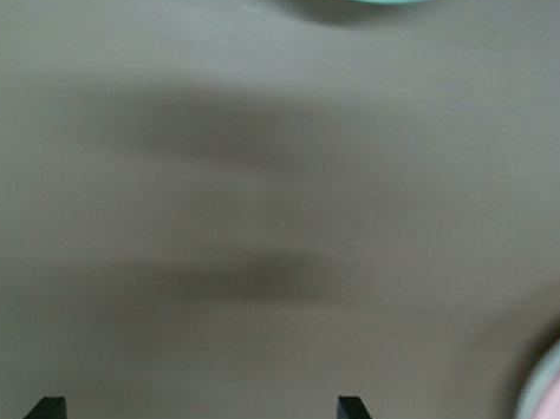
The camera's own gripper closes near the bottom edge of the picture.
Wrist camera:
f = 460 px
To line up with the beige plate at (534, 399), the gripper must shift right.
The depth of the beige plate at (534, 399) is 28.8 cm.
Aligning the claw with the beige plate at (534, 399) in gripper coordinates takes 20.2 cm to the right and 5.4 cm down.
